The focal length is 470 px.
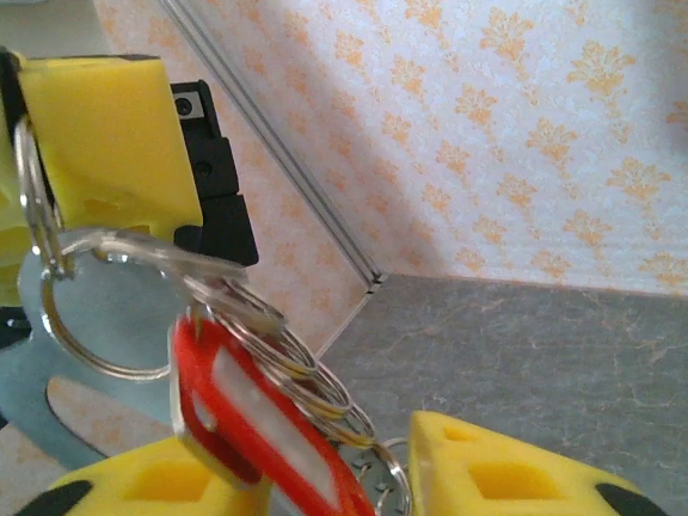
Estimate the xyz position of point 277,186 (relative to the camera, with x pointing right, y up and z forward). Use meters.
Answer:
(-0.126, 0.135, 0.885)

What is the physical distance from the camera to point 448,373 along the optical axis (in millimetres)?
640

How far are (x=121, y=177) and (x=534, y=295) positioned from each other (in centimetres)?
66.1

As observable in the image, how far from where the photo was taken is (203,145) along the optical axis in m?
0.152

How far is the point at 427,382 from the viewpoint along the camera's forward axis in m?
0.648

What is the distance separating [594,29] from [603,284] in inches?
12.85

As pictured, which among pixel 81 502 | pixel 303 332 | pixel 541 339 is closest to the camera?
pixel 81 502

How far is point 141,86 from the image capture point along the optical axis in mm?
82

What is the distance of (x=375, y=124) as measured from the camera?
0.678m

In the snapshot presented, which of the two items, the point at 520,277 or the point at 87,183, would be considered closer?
the point at 87,183

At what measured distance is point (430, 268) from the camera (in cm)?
85.3

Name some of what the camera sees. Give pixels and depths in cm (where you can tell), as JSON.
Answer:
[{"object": "keyring", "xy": [29, 207]}, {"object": "key", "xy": [259, 434], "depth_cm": 5.9}]

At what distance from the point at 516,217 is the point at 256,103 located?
1.606ft

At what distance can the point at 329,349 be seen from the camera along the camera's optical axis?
2.824 ft

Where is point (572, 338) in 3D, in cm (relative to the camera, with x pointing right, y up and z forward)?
(27.7, -9.8, 56.5)

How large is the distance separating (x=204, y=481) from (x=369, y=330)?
76.3 cm

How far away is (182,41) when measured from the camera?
77.5cm
